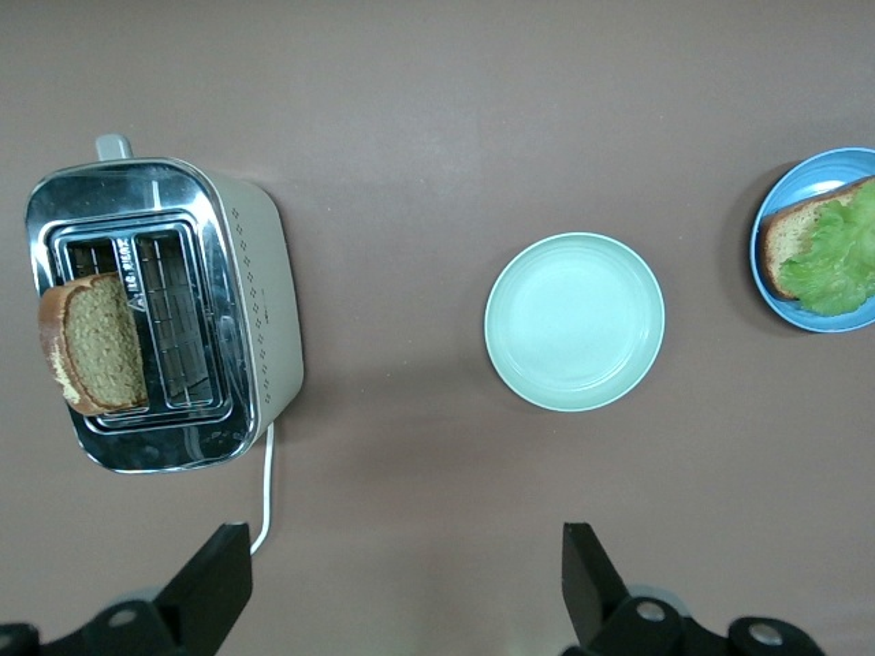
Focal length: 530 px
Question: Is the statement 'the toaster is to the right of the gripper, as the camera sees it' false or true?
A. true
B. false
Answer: B

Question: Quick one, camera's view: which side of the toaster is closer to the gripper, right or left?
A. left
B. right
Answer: B

